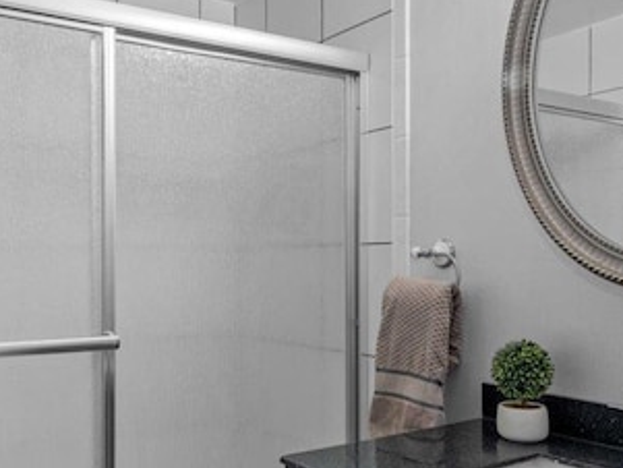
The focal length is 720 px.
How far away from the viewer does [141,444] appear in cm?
153

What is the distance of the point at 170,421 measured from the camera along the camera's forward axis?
1574 millimetres

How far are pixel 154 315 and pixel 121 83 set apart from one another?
0.51 meters

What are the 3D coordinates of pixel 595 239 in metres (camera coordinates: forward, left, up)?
(1.33, -0.50, -0.01)

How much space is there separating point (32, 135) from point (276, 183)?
0.60m

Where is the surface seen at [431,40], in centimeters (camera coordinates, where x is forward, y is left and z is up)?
(172, -27, 45)

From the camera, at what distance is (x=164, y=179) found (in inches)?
62.3

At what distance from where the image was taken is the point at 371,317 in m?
1.89

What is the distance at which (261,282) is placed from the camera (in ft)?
5.69

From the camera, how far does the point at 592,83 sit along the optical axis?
1374 millimetres

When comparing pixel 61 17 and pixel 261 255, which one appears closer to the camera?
pixel 61 17

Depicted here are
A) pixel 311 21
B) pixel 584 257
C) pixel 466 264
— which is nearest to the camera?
pixel 584 257

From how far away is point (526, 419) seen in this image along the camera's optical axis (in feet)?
4.35

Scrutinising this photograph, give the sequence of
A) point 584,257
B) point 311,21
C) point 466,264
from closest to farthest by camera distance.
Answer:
1. point 584,257
2. point 466,264
3. point 311,21

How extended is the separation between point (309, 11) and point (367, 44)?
0.89 feet

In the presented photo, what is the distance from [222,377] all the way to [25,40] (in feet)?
2.77

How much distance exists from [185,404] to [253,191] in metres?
0.53

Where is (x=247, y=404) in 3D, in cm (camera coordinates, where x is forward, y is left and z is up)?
(170, 16, -41)

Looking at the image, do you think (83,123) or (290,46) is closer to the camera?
(83,123)

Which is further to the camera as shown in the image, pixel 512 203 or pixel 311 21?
pixel 311 21

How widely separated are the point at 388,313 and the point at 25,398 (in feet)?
2.59

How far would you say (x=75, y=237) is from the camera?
1.45 m

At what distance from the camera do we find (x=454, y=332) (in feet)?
5.20
